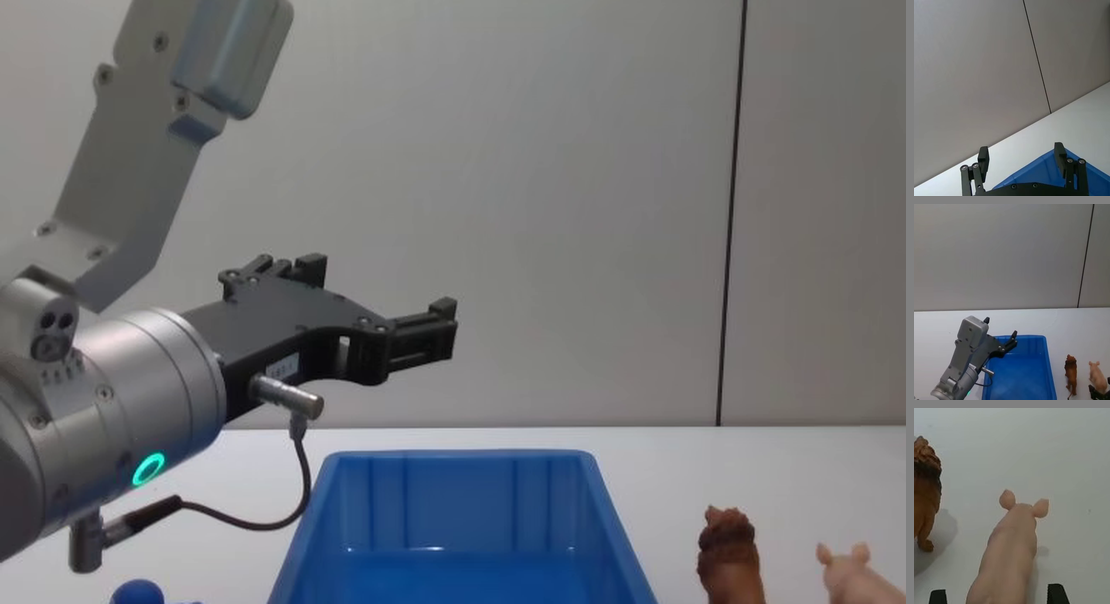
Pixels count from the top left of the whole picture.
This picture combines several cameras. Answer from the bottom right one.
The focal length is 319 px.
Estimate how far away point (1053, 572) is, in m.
0.219
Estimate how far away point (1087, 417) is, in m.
0.355
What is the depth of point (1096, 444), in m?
0.320
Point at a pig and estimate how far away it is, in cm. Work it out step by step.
Location: (1006, 565)
Edge pixels: (979, 568), (1030, 579)
Apparent span = sqrt((1030 - 979)^2 + (579 - 568)^2) = 52 px
Physical span: about 2.8 cm
Depth = focal length * physical span / apparent span = 319 * 2.8 / 52 = 17.2 cm
